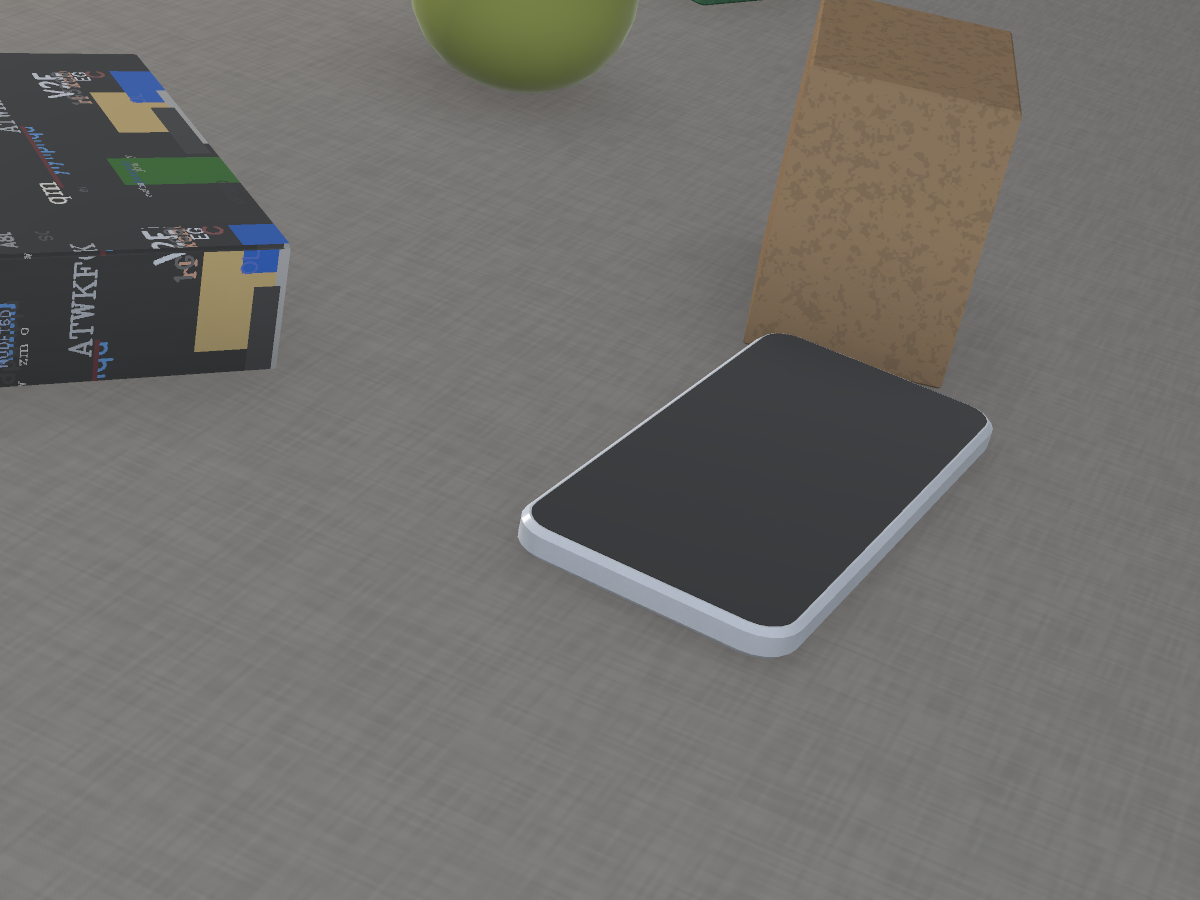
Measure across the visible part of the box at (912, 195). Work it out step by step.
Actual size ≈ 5.8 cm
Opposite edges: (781, 164), (992, 215)
Size in the image = √((992 - 781)² + (215 - 164)²) = 217 px
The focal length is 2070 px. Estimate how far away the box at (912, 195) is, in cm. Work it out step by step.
Distance = focal length · actual size / size in the image = 2070 · 5.8 / 217 = 55.3 cm
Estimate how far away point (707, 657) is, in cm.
44.4
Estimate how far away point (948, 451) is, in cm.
53.2
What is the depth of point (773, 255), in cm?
57.1
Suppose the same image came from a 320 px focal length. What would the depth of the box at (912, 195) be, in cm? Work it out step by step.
Distance = focal length · actual size / size in the image = 320 · 5.8 / 217 = 8.6 cm
